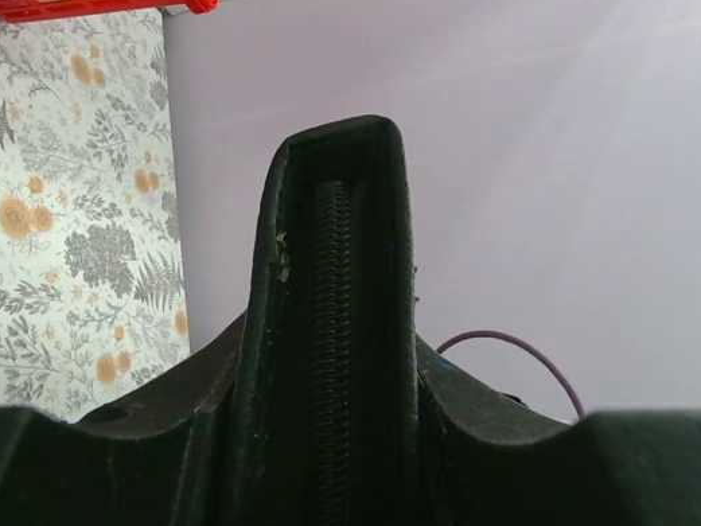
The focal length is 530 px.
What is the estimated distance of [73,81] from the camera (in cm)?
67.3

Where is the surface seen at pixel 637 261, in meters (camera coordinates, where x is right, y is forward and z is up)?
(0.430, 0.804, 0.002)

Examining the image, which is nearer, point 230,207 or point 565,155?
point 565,155

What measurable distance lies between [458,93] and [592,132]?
22.0 cm

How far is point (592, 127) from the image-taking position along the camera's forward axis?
83.5 centimetres

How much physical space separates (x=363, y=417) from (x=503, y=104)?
2.842 feet

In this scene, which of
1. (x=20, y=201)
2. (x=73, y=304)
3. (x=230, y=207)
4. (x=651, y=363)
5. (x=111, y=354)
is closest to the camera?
(x=20, y=201)

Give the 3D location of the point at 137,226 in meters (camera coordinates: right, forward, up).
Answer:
(-0.320, 0.780, 0.055)

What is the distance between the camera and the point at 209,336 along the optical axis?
36.38 inches

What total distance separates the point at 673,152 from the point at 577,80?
0.596 feet

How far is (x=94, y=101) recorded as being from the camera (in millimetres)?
715

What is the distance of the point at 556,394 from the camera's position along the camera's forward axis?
81.0cm

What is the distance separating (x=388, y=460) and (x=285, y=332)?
2.7 cm

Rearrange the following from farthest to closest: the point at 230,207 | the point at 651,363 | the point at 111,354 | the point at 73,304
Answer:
the point at 230,207
the point at 651,363
the point at 111,354
the point at 73,304

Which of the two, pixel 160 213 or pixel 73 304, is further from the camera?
pixel 160 213

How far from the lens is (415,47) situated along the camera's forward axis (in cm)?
90.9

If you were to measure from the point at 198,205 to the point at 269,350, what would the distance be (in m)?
0.911

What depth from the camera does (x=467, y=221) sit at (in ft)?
2.823

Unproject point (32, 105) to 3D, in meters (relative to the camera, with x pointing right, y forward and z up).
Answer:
(-0.369, 0.591, 0.183)

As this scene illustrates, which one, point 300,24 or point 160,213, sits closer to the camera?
point 160,213

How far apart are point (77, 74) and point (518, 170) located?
26.17 inches

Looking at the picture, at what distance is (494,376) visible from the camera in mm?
833

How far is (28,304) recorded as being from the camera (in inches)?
21.39
